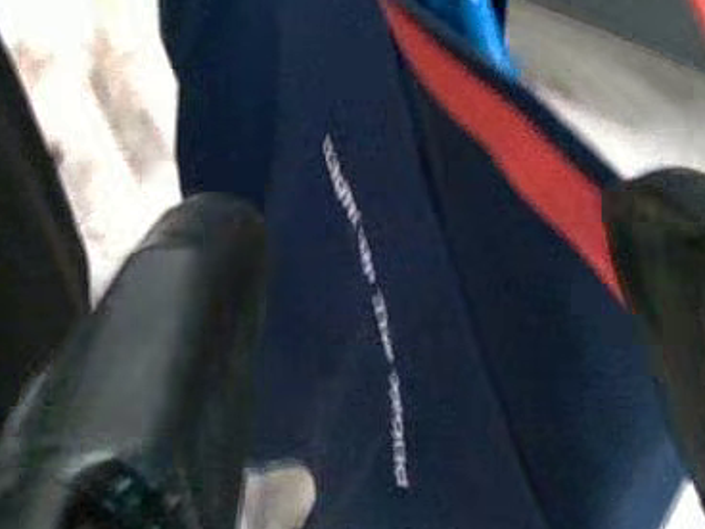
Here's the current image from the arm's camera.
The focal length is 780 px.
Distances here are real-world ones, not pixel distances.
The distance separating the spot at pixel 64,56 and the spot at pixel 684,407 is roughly 117.4 cm.
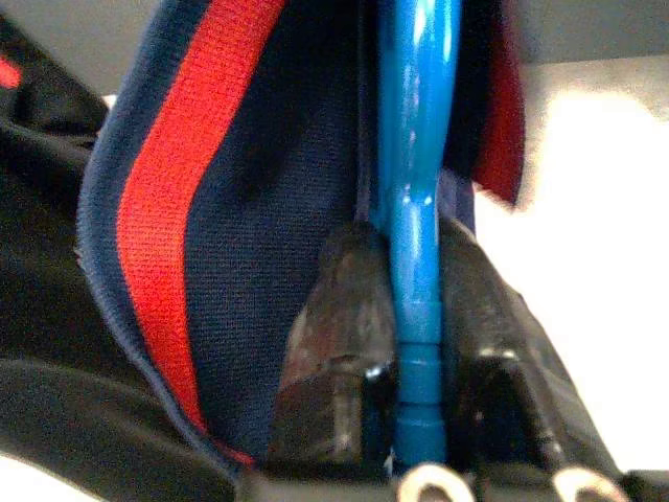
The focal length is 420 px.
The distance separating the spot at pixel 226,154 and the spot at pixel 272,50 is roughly 2.3 cm.
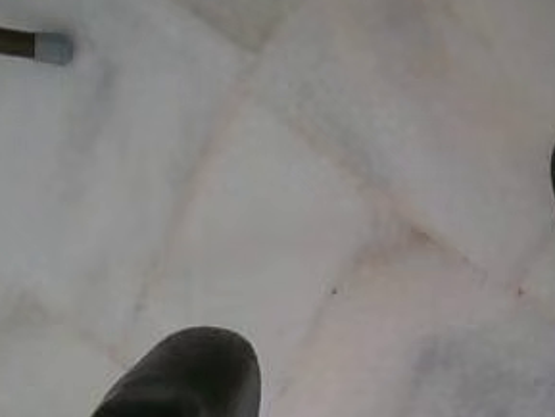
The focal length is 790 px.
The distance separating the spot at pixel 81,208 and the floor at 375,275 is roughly 26.0 cm.
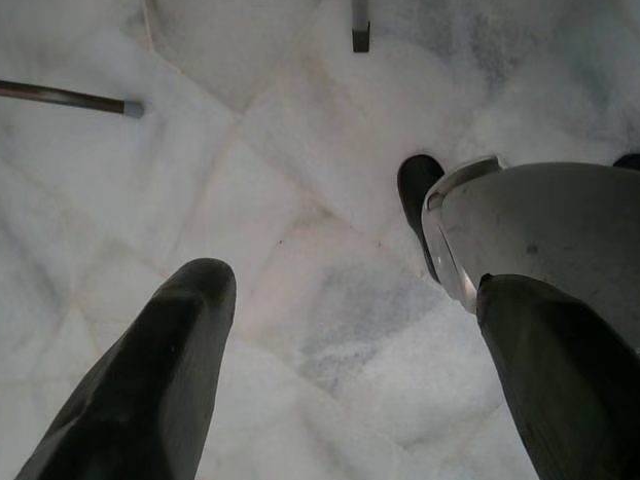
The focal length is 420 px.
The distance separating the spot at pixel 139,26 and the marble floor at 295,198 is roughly 34.5 cm.
